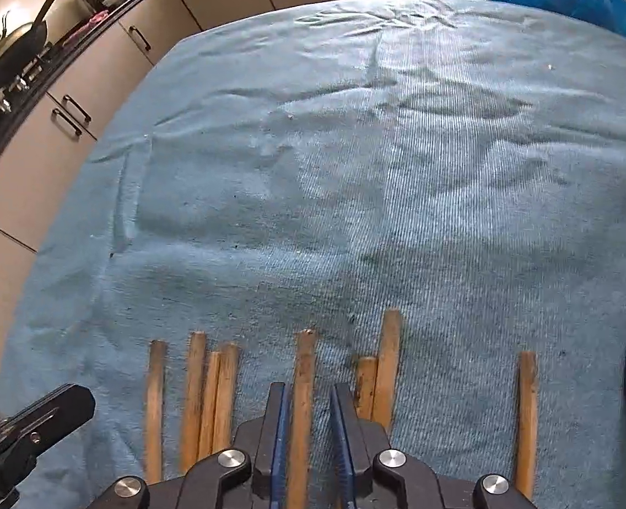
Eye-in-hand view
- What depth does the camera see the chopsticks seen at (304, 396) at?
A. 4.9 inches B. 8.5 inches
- A. 4.9 inches
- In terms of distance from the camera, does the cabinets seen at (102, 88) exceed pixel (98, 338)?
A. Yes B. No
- A. Yes
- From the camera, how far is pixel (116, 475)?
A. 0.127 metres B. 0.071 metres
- A. 0.127 metres
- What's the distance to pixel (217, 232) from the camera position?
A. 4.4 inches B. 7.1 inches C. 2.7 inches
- B. 7.1 inches
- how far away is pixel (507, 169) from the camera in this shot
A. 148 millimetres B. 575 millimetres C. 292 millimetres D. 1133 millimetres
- A. 148 millimetres
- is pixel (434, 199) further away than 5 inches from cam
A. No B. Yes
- B. Yes
